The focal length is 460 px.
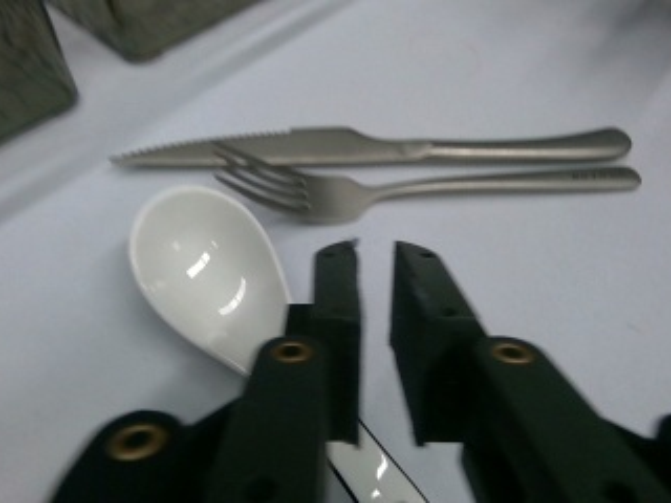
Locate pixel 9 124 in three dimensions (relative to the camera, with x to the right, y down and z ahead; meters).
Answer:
(-0.124, -0.048, 0.171)

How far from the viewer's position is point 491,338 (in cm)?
7.4

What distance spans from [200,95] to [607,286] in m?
0.19

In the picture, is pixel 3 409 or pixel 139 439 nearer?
pixel 139 439

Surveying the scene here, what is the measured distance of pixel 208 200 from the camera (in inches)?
5.96

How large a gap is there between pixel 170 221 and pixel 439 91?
0.494 feet

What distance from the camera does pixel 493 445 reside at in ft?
0.21

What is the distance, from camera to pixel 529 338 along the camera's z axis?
0.16m

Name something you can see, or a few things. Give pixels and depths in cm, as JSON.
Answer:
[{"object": "fork", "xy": [393, 191], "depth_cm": 18.7}]

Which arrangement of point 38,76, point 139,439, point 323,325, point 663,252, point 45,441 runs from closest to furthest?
1. point 139,439
2. point 323,325
3. point 45,441
4. point 38,76
5. point 663,252

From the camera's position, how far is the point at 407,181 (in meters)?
0.19

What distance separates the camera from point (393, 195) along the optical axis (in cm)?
18.7

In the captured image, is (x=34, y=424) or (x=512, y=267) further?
(x=512, y=267)

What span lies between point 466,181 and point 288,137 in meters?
0.08

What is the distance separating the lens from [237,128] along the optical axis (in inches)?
7.70

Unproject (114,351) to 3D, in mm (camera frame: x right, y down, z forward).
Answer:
(-69, 31, 141)

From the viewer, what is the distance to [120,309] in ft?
0.48

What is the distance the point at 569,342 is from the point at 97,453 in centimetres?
15.8
